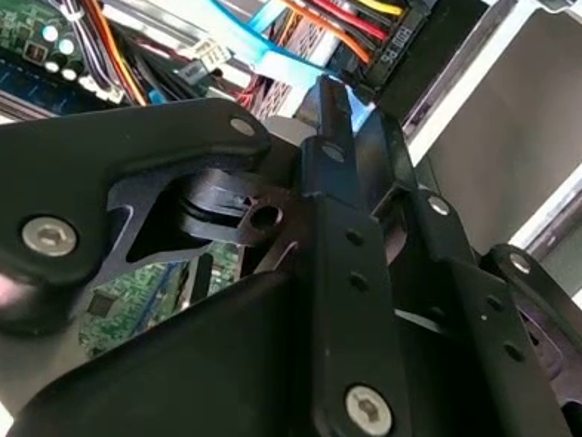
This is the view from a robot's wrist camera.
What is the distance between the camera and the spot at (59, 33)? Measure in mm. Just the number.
293
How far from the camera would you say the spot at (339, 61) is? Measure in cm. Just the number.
16.6
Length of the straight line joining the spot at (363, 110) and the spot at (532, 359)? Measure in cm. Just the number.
9.5
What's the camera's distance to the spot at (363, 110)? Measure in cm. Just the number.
16.5
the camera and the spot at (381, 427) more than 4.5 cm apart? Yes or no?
yes
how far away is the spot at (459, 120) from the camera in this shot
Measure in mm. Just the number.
292
